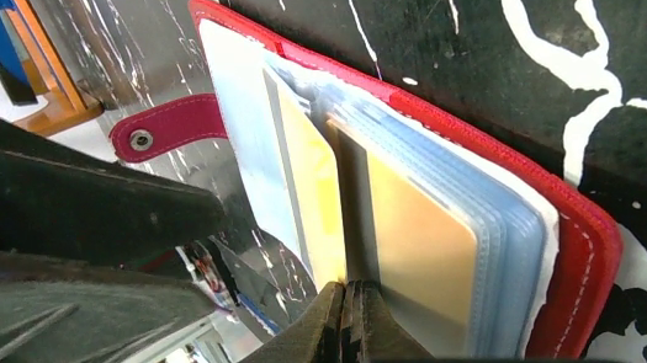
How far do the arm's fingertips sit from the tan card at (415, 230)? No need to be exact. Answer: 2 inches
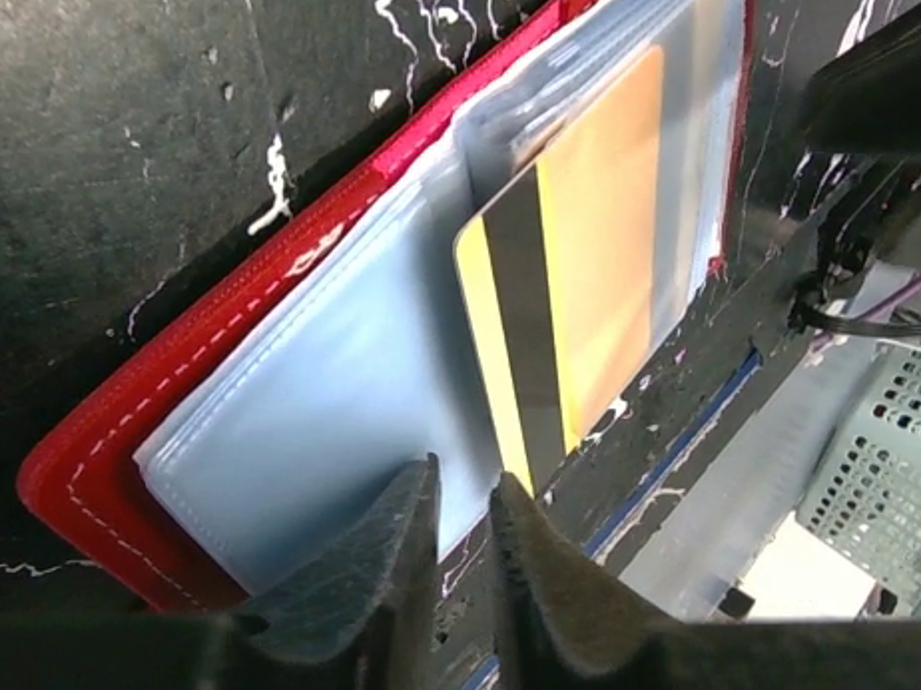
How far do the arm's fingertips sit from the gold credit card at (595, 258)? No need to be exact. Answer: 2 inches
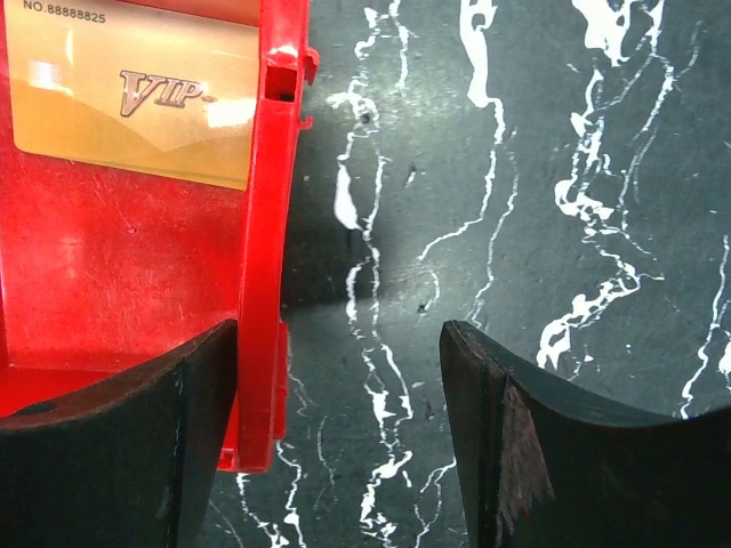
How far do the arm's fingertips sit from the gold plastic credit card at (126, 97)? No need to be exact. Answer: 4 inches
